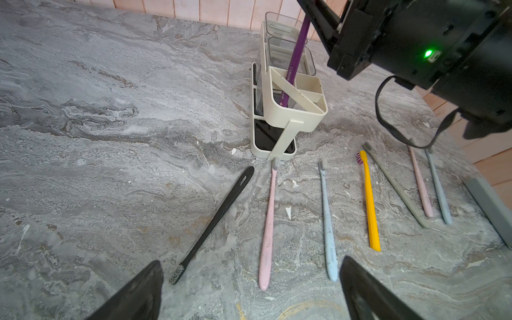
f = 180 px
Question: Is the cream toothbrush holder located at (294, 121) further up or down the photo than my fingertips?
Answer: up

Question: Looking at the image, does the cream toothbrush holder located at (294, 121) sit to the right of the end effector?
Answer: yes

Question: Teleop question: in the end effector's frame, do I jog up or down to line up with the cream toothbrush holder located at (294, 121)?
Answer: up

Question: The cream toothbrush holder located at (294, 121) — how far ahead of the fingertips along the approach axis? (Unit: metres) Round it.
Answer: 0.17

